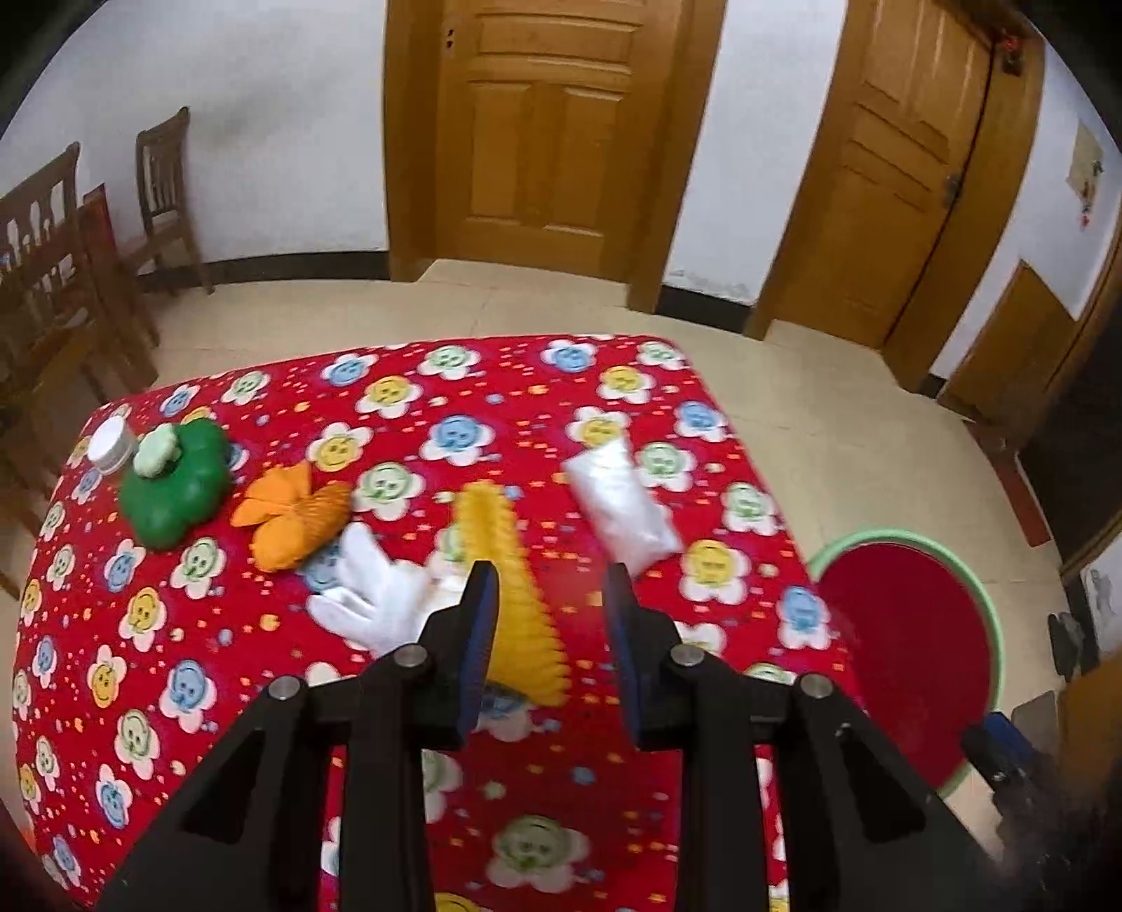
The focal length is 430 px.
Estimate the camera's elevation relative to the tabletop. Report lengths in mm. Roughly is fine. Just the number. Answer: 188
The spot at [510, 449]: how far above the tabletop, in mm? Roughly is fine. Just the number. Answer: 0
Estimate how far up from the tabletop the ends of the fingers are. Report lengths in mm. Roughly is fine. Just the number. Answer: 65
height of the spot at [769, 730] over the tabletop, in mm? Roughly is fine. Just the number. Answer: 112
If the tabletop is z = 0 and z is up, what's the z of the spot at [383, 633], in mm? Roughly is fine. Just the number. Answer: 33
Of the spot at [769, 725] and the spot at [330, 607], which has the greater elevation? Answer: spot at [769, 725]
